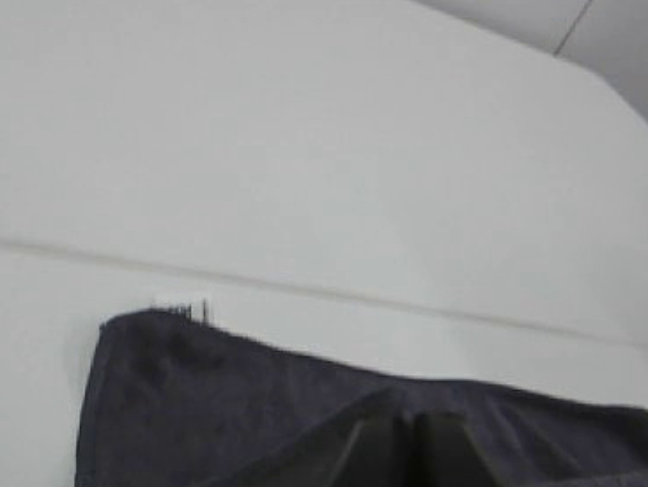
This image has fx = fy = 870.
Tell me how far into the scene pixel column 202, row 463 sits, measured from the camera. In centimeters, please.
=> 33.6 cm
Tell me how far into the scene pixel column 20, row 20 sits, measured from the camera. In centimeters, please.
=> 56.7 cm
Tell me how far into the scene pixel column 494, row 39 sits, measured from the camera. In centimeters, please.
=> 106.2 cm
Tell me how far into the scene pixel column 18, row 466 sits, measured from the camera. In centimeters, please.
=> 30.8 cm
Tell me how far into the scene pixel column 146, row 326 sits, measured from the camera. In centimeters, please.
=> 37.5 cm
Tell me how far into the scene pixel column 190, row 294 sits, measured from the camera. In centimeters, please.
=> 42.0 cm
